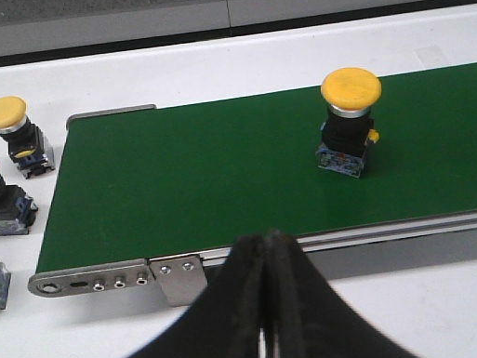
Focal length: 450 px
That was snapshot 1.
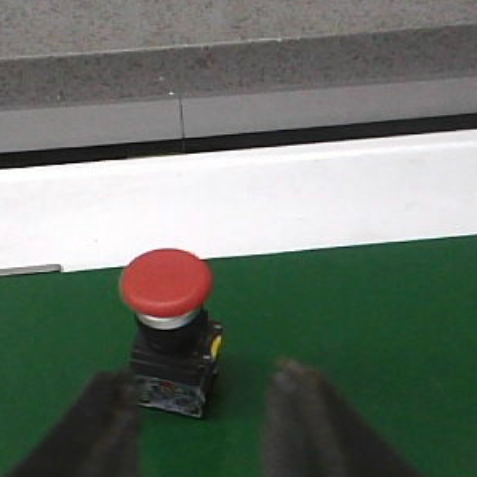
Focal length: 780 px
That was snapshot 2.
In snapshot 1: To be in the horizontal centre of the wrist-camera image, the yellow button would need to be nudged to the left.
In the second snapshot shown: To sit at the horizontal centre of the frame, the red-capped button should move right.
